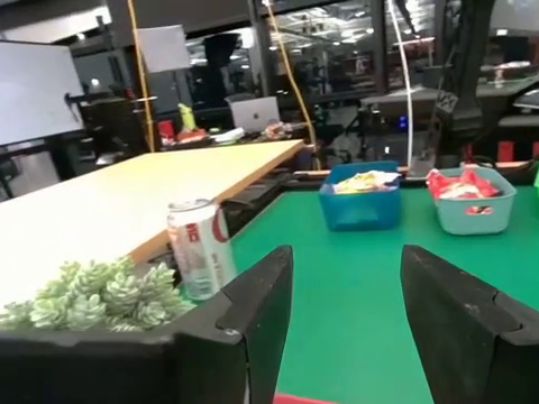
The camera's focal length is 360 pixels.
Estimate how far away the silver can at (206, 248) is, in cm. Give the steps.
Actual span ≈ 6.6 cm
Endpoints: (174, 255), (230, 243)
Span in pixels = √((230 - 174)² + (255 - 243)²) = 57 px
Distance from the camera = focal length · actual span / span in pixels = 360 · 6.6 / 57 = 41.7 cm
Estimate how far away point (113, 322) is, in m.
0.232
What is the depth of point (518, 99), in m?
1.000
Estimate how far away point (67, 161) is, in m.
2.213
